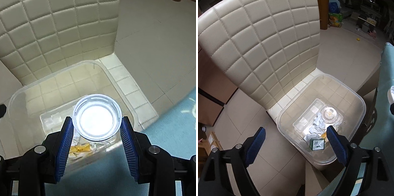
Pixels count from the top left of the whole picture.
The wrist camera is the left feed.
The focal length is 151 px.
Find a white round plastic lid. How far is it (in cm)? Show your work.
Location: (95, 120)
Edge pixels: (91, 141), (102, 94)
Apparent span = √((102 − 91)² + (141 − 94)²) = 48 px
Physical span ≈ 4.3 cm
Depth = focal length × physical span ÷ apparent span = 151 × 4.3 ÷ 48 = 13.5 cm
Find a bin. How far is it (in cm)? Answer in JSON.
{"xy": [18, 100], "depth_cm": 34.8}
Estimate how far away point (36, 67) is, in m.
0.476
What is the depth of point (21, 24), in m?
0.324
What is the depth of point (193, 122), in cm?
15.6
